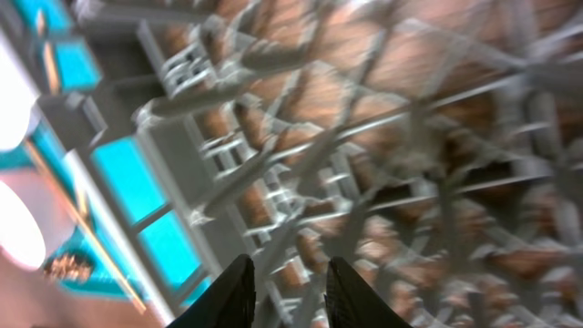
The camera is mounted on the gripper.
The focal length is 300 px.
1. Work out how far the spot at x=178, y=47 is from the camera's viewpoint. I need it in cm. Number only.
19.8
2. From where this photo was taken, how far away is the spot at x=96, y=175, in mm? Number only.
152
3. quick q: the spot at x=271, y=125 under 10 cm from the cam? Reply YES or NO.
NO.
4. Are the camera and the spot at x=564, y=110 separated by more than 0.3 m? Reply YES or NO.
NO.
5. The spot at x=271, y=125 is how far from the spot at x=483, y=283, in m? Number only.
0.173
